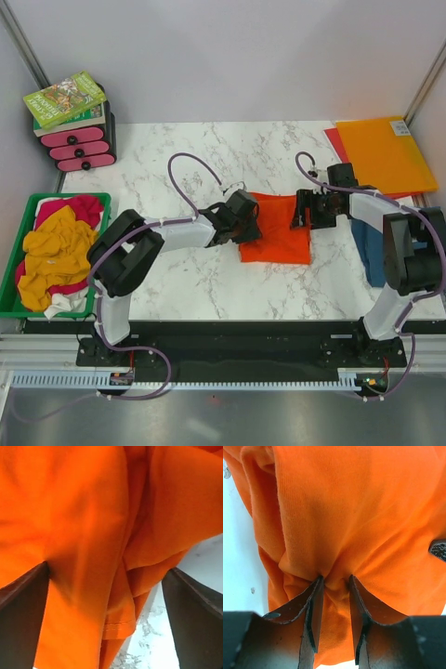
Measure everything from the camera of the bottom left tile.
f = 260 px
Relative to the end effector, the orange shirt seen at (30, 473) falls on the left.
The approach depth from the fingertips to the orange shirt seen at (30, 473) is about 2.7 centimeters.
